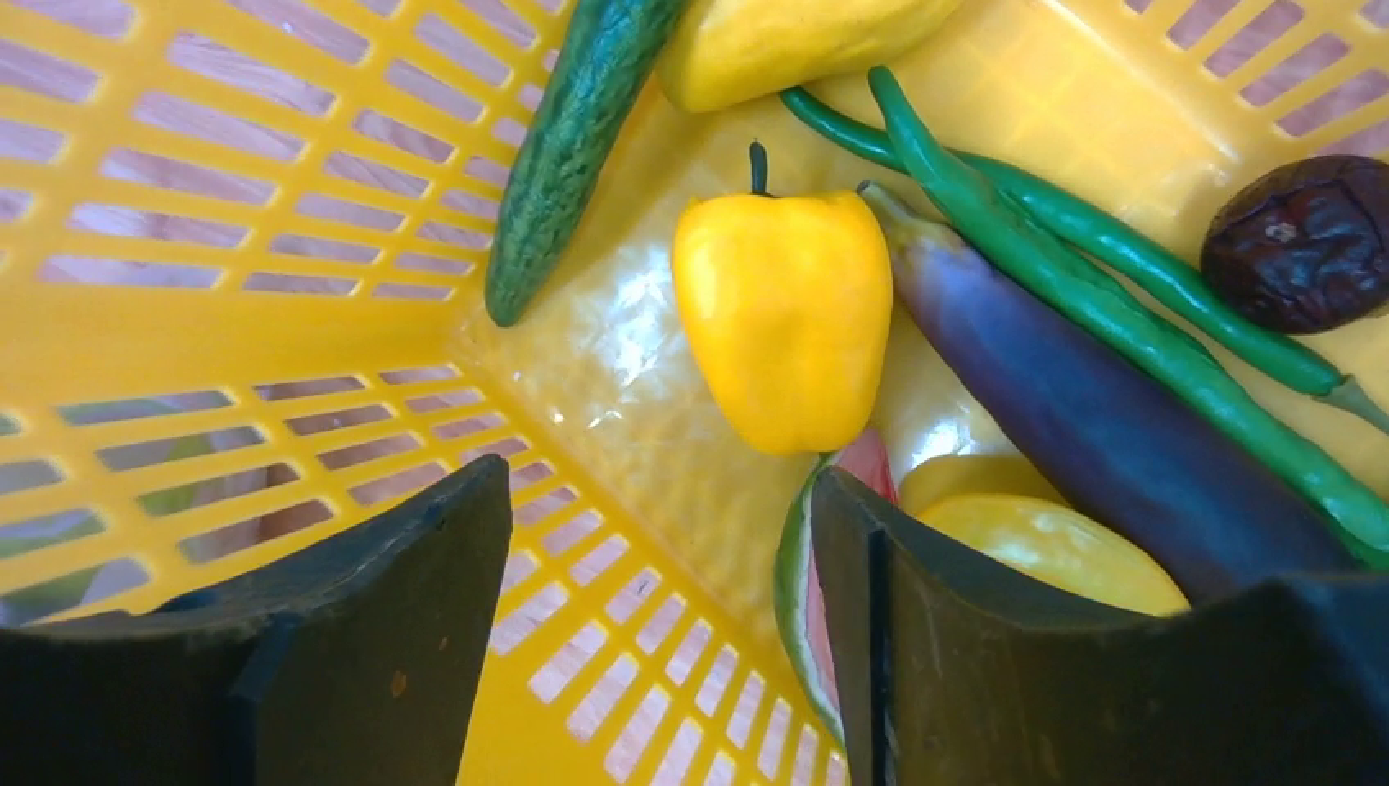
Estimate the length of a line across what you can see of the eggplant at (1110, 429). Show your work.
Physical size ≈ 4.4 cm
Opposite edges: (1060, 491), (1152, 380)
Size in pixels = √((1152 − 1060)² + (491 − 380)²) = 144 px
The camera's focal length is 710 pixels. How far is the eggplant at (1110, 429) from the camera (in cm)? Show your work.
Distance = focal length × physical size / size in pixels = 710 × 4.4 / 144 = 21.7 cm
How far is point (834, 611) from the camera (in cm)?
12.3
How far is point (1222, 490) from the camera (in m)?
0.20
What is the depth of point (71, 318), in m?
0.17
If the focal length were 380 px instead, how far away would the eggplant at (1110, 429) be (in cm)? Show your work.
Distance = focal length × physical size / size in pixels = 380 × 4.4 / 144 = 11.6 cm
